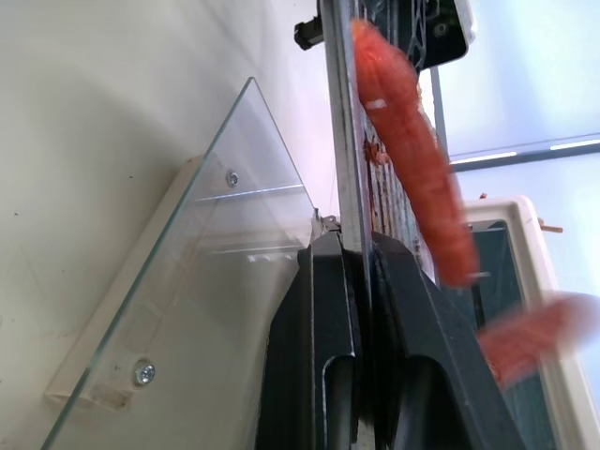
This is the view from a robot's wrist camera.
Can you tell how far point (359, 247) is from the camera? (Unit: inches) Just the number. 3
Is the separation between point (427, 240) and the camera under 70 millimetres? no
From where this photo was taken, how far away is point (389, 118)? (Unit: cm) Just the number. 10
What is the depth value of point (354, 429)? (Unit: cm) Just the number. 6
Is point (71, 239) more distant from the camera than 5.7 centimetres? yes
